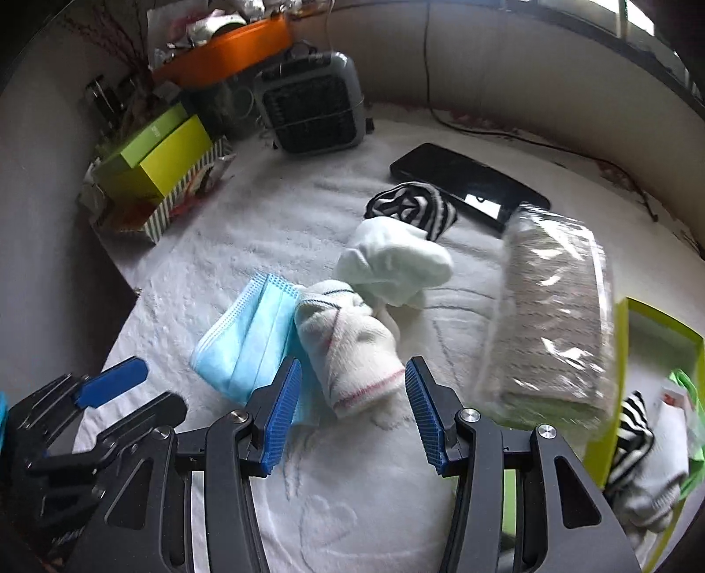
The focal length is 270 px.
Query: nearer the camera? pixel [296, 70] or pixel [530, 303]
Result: pixel [530, 303]
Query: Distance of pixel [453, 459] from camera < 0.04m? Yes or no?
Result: No.
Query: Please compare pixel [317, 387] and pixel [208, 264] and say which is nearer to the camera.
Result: pixel [317, 387]
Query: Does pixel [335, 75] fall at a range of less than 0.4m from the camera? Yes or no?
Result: Yes.
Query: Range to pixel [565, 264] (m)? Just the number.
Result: 0.112
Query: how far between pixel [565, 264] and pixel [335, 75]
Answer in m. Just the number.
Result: 0.267
